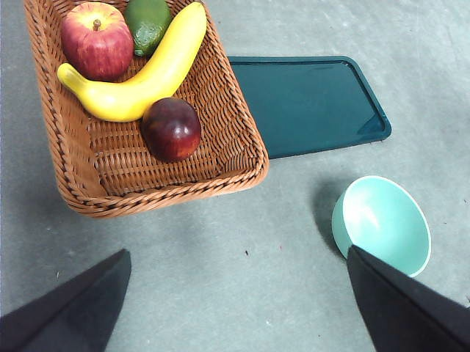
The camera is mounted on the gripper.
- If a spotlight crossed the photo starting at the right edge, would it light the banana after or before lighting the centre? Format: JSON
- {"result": "after"}
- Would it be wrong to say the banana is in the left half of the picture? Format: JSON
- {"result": "no"}
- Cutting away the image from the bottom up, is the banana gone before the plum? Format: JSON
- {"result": "no"}
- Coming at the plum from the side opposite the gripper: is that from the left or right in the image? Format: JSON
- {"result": "left"}
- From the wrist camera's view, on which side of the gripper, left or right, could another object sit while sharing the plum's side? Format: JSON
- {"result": "left"}
